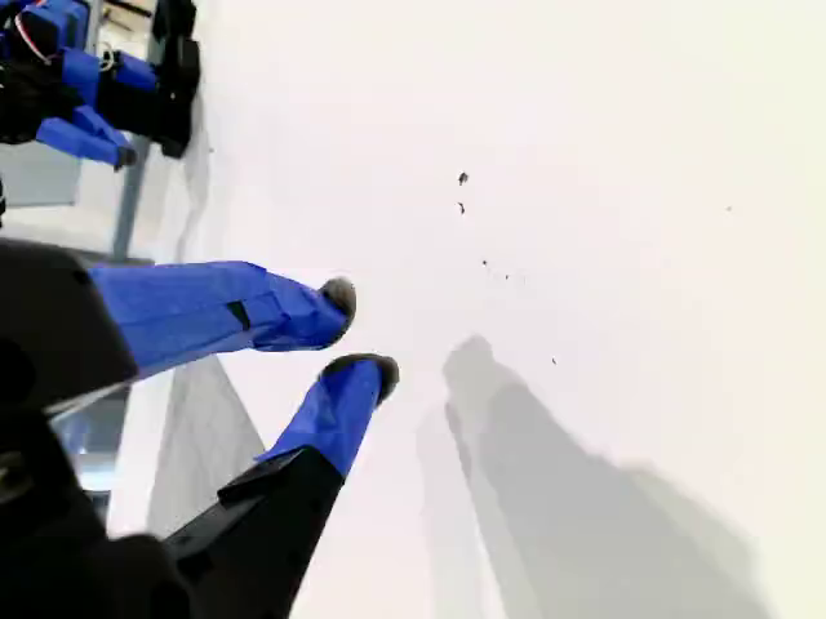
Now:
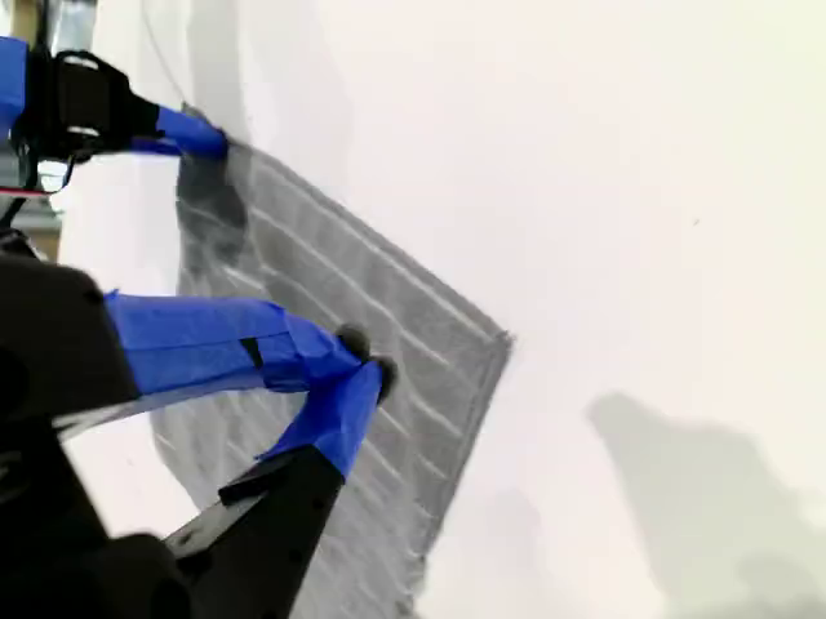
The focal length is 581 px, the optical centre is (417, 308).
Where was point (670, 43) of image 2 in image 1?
[356, 204]
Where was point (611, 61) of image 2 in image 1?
[334, 227]
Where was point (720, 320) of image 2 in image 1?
[391, 432]
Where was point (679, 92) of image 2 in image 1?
[361, 239]
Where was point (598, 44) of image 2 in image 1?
[330, 217]
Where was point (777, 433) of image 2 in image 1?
[429, 547]
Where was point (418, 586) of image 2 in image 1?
out of view
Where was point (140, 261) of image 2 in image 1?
[135, 477]
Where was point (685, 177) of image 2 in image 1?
[367, 306]
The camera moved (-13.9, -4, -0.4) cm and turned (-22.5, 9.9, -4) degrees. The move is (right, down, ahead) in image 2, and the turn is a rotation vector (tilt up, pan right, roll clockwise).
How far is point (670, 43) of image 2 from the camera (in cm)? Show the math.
Same point in image 1: (356, 204)
Lens distortion: small
With the camera's turn undone = (356, 204) rotated by (22.5, -9.9, 4) degrees = (248, -84)
Parallax in x = 248 − 670 = -422 px
Pixels from centre = 248 − 417 = -169 px
Depth = (focal length × move right − pixels from centre × move ahead) ÷ parallax = (581 × (-13.9) − (-169) × (-0.4)) ÷ (-422) = (-8075.9 − 67.6) ÷ (-422) = -8143.5 ÷ (-422) = 19.3 cm
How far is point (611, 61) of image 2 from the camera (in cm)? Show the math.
Same point in image 1: (334, 227)
Lens distortion: small
With the camera's turn undone = (334, 227) rotated by (22.5, -9.9, 4) degrees = (221, -55)
Parallax in x = 221 − 611 = -390 px
Pixels from centre = 221 − 417 = -196 px
Depth = (focal length × move right − pixels from centre × move ahead) ÷ parallax = (581 × (-13.9) − (-196) × (-0.4)) ÷ (-390) = (-8075.9 − 78.4) ÷ (-390) = -8154.3 ÷ (-390) = 20.9 cm
